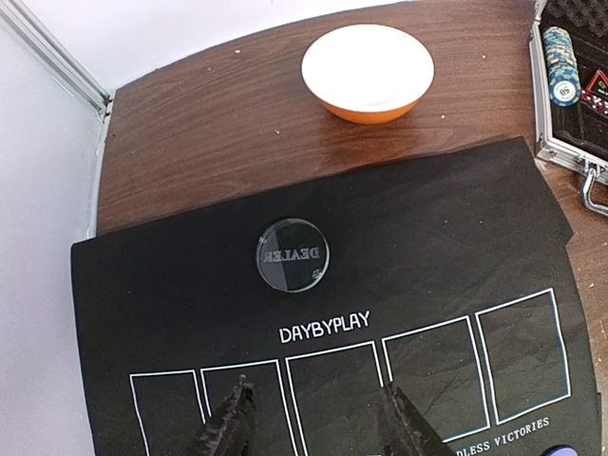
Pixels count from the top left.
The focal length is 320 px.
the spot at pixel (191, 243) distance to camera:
28 cm
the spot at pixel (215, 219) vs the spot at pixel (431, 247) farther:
the spot at pixel (215, 219)
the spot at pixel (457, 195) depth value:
25 cm
